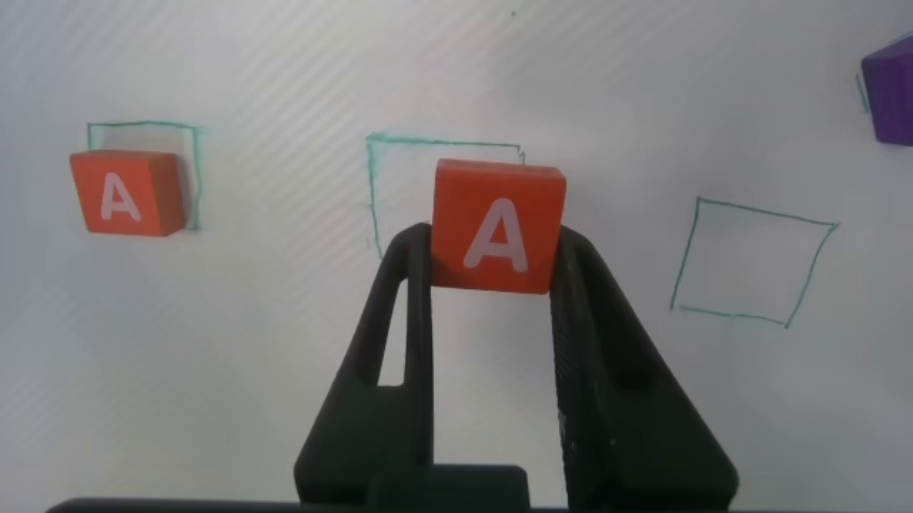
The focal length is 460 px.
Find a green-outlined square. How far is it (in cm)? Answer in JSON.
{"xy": [825, 225], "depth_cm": 17.0}
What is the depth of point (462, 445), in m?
0.216
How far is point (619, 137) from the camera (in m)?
0.163
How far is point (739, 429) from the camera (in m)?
0.204
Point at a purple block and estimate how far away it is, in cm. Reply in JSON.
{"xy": [889, 63], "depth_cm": 14.1}
